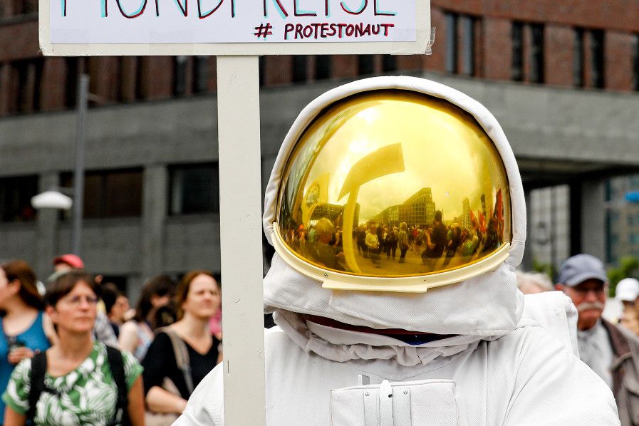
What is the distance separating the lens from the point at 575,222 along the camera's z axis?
36.0 metres

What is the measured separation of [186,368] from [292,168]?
159 inches

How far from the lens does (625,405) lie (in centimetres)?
683

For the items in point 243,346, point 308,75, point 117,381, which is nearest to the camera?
point 243,346

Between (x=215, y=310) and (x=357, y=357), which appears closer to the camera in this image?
(x=357, y=357)

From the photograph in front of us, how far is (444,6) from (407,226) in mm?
29434

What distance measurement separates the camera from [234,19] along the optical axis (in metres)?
2.51

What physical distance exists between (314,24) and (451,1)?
1165 inches

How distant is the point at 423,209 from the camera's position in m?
2.45

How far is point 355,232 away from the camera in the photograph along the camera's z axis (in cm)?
246

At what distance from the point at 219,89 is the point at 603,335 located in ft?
15.7

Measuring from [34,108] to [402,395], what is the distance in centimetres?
3584

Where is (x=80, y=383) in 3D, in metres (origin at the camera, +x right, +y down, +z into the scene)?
(-1.03, 0.74, 5.81)

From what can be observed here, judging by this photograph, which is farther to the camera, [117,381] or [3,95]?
[3,95]

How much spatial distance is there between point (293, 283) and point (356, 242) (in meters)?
0.14

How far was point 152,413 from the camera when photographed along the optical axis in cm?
636

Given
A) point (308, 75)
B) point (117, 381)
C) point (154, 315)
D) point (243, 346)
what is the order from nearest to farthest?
point (243, 346)
point (117, 381)
point (154, 315)
point (308, 75)

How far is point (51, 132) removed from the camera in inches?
1445

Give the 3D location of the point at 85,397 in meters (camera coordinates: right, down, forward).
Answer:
(-1.01, 0.79, 5.77)

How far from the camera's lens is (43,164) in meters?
36.8

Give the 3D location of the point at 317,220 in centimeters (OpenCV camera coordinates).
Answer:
(0, 1, 250)

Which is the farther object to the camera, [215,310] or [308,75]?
[308,75]

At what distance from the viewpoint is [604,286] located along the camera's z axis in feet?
23.0
